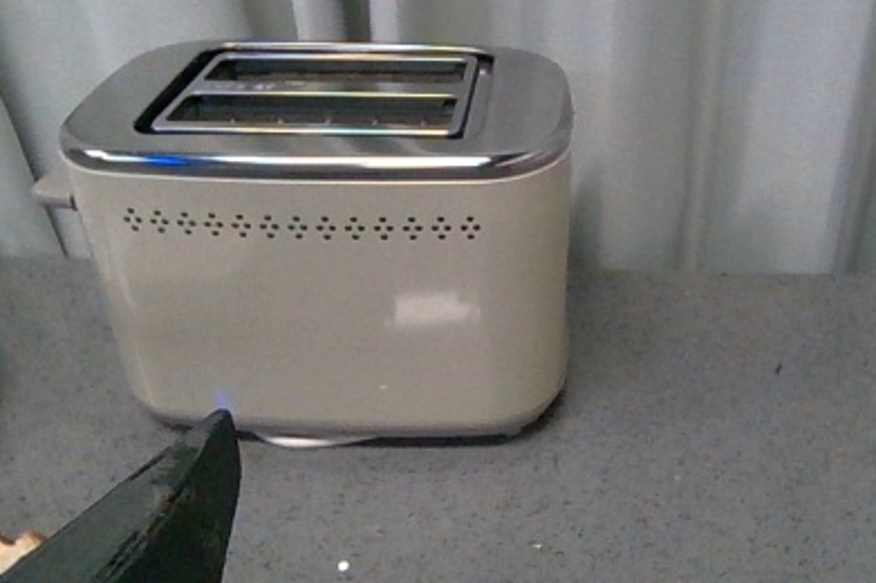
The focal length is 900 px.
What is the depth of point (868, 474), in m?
0.479
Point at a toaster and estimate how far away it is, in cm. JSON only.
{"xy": [325, 225], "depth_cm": 41.6}
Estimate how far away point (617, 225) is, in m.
0.652
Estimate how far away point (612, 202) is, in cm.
63.8
